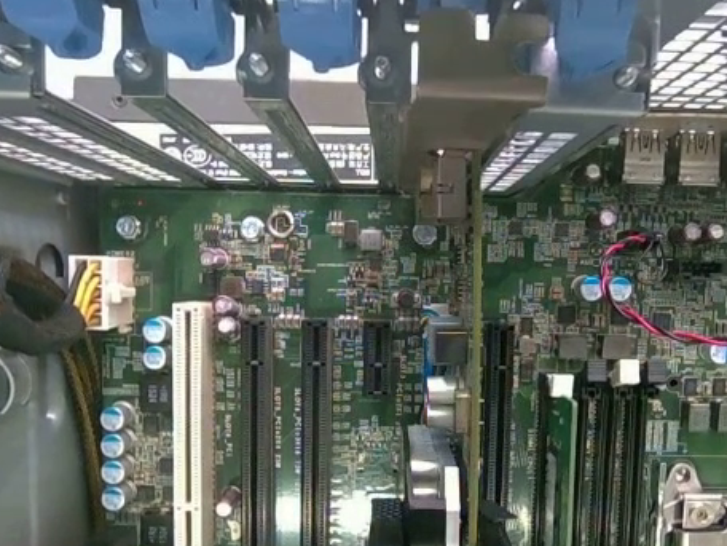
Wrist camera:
- the point at (86,350)-the point at (718,45) closer to camera: point at (718,45)
- the point at (402,150)-the green motherboard located at (330,412) closer to camera: point at (402,150)
- the point at (410,238) range from camera (centimetres): 21.6
- Euclidean distance the green motherboard located at (330,412) to the point at (517,530) (centimetres): 7.8
